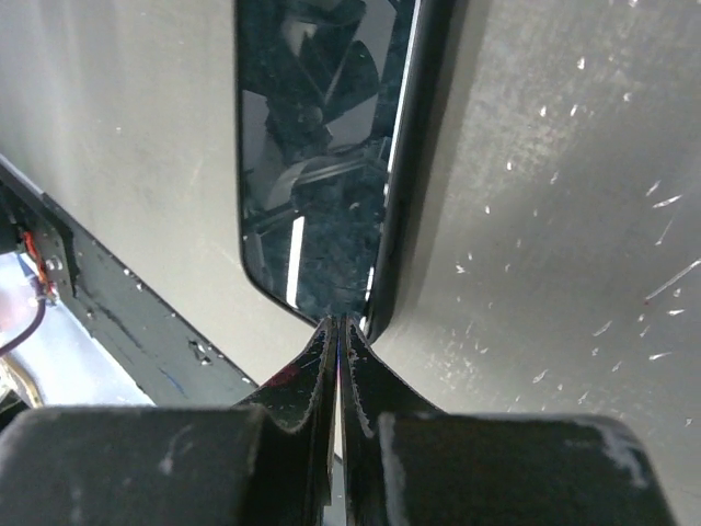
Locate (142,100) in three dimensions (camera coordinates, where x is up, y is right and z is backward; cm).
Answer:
(8.3, -10.4, -21.3)

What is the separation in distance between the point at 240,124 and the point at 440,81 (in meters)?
0.078

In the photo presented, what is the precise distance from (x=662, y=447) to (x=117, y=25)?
27.2 centimetres

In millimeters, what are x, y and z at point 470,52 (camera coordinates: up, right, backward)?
(56, 32, -112)

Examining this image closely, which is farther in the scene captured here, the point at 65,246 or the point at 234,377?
the point at 65,246

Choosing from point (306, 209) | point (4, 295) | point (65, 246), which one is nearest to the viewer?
point (306, 209)

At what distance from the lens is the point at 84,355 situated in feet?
1.432

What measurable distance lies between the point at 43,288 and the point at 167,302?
24.5 centimetres

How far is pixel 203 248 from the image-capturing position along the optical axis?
0.228m

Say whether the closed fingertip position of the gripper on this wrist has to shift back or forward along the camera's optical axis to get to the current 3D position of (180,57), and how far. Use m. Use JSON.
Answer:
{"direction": "forward", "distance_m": 0.035}

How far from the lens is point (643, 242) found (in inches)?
4.06

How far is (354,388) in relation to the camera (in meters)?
0.085

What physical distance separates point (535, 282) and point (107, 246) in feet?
0.971

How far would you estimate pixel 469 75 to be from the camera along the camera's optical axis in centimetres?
11.4

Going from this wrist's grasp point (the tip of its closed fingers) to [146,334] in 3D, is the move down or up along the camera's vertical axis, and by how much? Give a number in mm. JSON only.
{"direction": "down", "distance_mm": 30}

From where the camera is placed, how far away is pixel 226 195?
7.84 inches

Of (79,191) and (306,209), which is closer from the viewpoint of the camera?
(306,209)

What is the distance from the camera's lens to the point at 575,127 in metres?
0.103

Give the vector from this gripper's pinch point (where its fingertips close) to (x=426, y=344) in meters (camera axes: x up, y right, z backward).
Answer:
(-0.008, 0.032, -0.008)

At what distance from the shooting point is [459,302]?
0.142 m

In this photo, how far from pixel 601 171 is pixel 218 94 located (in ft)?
0.478

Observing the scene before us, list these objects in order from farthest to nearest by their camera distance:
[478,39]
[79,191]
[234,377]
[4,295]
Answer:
[4,295], [79,191], [234,377], [478,39]

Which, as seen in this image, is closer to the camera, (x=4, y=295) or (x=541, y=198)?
(x=541, y=198)

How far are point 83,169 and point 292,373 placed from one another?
27.0cm

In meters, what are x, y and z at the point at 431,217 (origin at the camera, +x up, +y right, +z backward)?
(0.016, 0.026, -0.137)

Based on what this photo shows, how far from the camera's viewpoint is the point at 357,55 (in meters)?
0.119

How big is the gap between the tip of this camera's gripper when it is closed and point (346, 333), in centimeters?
2.7
